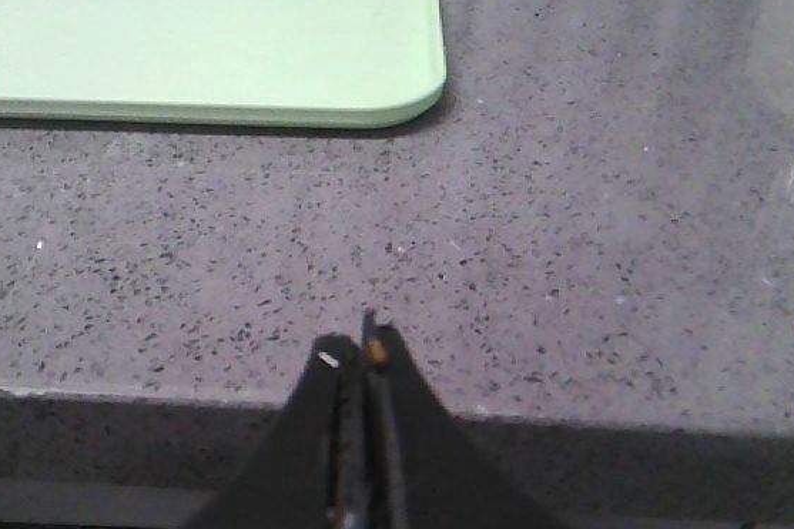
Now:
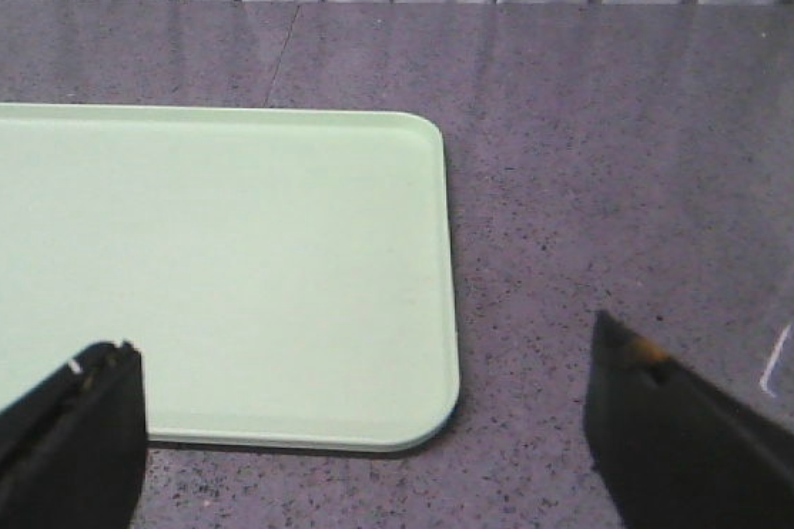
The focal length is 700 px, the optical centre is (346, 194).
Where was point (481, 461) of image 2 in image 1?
[469, 139]
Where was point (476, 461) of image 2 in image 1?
[464, 139]
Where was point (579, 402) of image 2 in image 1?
[572, 104]
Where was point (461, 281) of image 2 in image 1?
[451, 34]
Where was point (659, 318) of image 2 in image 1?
[655, 54]
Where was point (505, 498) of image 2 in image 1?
[494, 161]
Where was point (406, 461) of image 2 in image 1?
[392, 139]
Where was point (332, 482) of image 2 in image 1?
[314, 152]
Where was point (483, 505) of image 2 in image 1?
[471, 165]
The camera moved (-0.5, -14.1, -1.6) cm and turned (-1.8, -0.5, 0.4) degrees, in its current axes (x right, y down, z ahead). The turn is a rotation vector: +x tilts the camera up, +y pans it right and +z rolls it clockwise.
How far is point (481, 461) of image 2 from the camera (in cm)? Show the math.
Same point in image 1: (469, 139)
Lens distortion: small
Without the rotation = (469, 139) rotated by (1.8, 0.5, -0.4) degrees = (475, 116)
Parallax in y = 116 - 461 = -345 px
Pixels from centre = 116 - 194 = -78 px
Depth = (focal length * move down - pixels from centre * move ahead) / parallax = (700 * (-14.1) - (-78) * (-1.6)) / (-345) = (-9870 - 124.8) / (-345) = -9994.8 / (-345) = 29.0 cm
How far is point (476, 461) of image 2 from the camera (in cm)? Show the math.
Same point in image 1: (464, 139)
Lens distortion: small
Without the rotation = (464, 139) rotated by (1.8, 0.5, -0.4) degrees = (470, 116)
Parallax in y = 116 - 461 = -345 px
Pixels from centre = 116 - 194 = -78 px
Depth = (focal length * move down - pixels from centre * move ahead) / parallax = (700 * (-14.1) - (-78) * (-1.6)) / (-345) = (-9870 - 124.8) / (-345) = -9994.8 / (-345) = 29.0 cm
